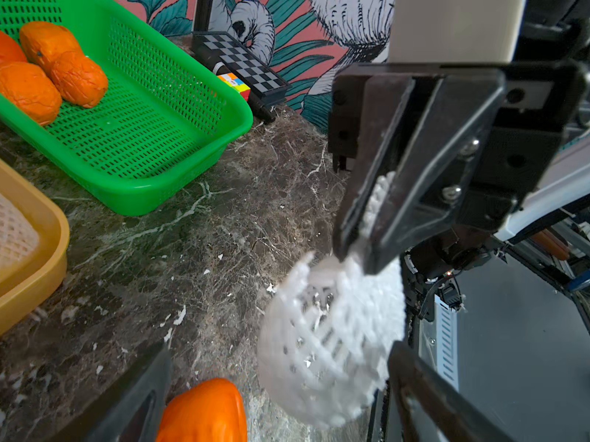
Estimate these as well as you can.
distance from camera to the spot at pixel (x=296, y=83)? Roughly is fine. Tell me briefly.
Answer: Somewhere near 70 centimetres.
Figure out whether the spot at pixel (x=273, y=196) or the spot at pixel (x=395, y=342) is nearer the camera. Tell me briefly.
Answer: The spot at pixel (x=395, y=342) is the nearer one.
Depth of the spot at pixel (x=502, y=220) from the viewer? Roughly is fine. Tell me briefly.
Answer: Approximately 12 centimetres.
I'd like the distance from the camera to the spot at pixel (x=272, y=428). Roughly is fine. Tell me briefly.
Answer: I'd estimate 25 centimetres.
Quick sanity check: the spot at pixel (x=246, y=41) more than 150 centimetres out from the camera?
Answer: no
From the camera, how far is the spot at pixel (x=65, y=394)? Roughly is fine. Tell me briefly.
Answer: Roughly 20 centimetres from the viewpoint.
What distance separates the spot at pixel (x=273, y=196) from the spot at pixel (x=502, y=220)? Roughly is fine. Tell me briefly.
Answer: Straight line: 35 centimetres.
